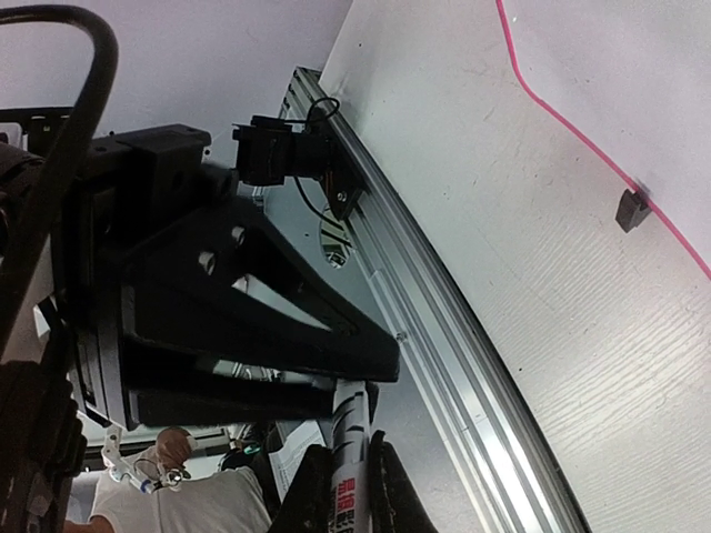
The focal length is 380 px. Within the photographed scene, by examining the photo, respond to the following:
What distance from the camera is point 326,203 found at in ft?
1.84

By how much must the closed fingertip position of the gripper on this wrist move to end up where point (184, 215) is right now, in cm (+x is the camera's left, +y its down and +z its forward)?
(5.3, -6.8, 1.9)

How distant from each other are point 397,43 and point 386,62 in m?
0.03

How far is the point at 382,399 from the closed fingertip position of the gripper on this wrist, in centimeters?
38.5

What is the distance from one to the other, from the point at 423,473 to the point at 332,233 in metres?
0.34

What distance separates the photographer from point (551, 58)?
0.609 feet

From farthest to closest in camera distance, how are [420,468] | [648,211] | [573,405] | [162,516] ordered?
[162,516] > [420,468] > [573,405] > [648,211]

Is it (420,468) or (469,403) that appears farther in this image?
(420,468)

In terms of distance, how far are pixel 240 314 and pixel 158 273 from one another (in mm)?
23

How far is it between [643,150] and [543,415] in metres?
0.22

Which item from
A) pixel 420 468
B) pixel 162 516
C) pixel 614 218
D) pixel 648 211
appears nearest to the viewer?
pixel 648 211

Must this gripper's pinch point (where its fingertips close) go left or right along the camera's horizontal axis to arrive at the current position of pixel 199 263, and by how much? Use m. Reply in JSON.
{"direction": "left", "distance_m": 0.041}

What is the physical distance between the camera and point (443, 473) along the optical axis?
36.2 cm

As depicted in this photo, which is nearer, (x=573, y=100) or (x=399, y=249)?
(x=573, y=100)

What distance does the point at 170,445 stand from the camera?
0.80 meters

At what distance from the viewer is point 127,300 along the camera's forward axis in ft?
0.27

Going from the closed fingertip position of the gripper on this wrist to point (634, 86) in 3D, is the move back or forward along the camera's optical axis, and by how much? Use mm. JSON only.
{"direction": "forward", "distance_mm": 39}

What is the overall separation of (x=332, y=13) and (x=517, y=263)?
489 millimetres

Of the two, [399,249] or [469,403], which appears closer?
[469,403]

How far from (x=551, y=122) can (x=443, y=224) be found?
5.90 inches

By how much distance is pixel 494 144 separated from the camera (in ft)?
1.02

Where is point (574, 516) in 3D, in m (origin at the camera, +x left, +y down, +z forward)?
(-0.190, 0.207, 0.233)

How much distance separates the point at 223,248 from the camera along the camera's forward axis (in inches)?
4.42

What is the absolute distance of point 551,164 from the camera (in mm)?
265

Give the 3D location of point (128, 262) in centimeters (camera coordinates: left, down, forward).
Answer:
(5.2, -0.1, 8.1)

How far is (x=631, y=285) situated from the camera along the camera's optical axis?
213 mm

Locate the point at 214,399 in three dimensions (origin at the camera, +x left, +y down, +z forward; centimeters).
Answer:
(3.9, 3.9, 10.4)
